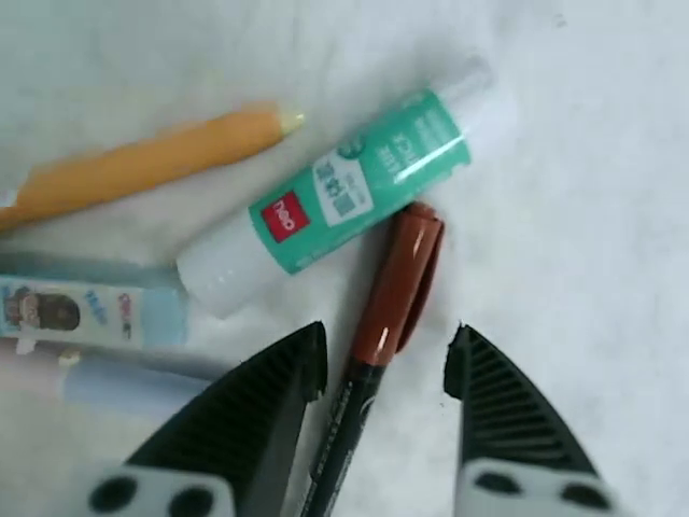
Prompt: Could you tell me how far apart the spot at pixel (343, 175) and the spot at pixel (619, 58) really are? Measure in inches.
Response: 3.6 in

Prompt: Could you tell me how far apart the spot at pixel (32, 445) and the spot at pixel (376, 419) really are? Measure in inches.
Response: 5.2 in

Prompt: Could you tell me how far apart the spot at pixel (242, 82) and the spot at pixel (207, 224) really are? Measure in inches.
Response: 1.9 in

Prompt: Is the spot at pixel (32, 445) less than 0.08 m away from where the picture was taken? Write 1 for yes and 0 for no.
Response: 0

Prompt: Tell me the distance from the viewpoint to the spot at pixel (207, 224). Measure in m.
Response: 0.168 m

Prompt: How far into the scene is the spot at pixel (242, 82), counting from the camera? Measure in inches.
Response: 6.1 in

